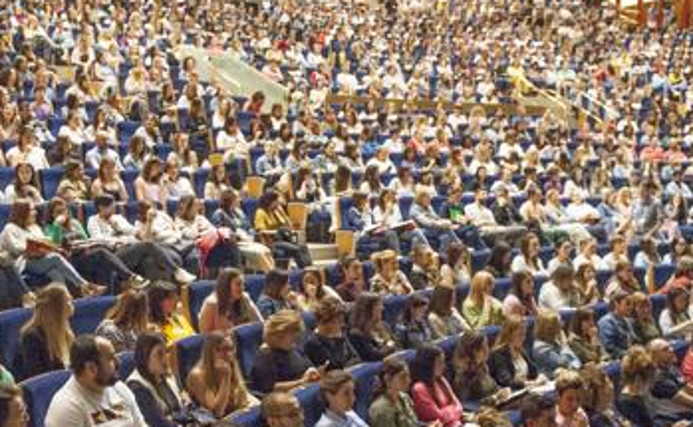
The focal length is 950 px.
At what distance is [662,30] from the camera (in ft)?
51.9

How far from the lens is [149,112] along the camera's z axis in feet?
22.0

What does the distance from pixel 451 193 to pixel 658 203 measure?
5.73 ft

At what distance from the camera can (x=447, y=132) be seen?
27.6 ft

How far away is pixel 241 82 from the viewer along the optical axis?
9136 mm

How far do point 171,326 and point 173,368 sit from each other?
491mm

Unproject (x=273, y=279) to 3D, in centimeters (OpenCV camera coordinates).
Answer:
(-31, 27, 393)

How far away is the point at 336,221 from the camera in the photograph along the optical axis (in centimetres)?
595

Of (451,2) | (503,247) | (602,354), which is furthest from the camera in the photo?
(451,2)

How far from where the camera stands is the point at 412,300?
4142 mm

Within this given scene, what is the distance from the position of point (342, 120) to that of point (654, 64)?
240 inches

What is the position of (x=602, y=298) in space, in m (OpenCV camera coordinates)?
(1.43, 0.48, 5.42)

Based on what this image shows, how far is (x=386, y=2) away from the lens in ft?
48.3

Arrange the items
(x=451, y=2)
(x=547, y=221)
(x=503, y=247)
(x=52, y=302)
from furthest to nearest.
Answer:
(x=451, y=2) > (x=547, y=221) > (x=503, y=247) > (x=52, y=302)

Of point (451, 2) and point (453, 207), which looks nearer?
point (453, 207)

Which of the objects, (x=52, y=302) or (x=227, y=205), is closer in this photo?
(x=52, y=302)

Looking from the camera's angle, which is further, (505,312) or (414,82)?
(414,82)

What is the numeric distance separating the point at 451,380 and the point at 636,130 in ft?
24.9

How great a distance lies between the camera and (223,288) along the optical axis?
3618mm

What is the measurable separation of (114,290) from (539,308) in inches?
83.1

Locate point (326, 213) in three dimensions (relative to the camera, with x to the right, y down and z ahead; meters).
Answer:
(-0.13, 0.00, 6.06)

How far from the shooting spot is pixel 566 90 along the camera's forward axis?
11.5 m

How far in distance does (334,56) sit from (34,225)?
6.71m
